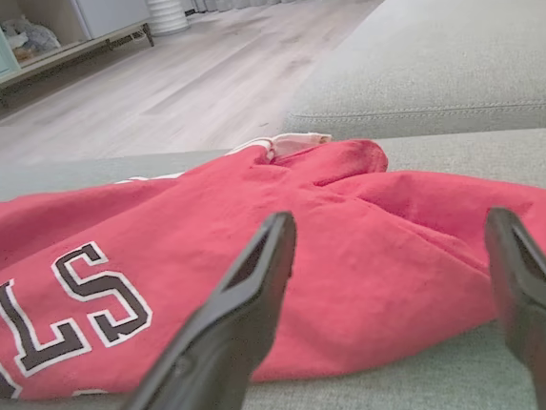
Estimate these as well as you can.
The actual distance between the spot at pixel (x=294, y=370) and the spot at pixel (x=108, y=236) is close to 12.0 cm.
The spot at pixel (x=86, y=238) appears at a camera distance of 26.0 cm.
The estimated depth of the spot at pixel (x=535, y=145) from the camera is 30.7 cm.
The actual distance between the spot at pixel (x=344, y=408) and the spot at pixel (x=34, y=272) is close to 16.4 cm.
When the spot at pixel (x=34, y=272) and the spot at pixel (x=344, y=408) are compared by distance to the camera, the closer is the spot at pixel (x=344, y=408).
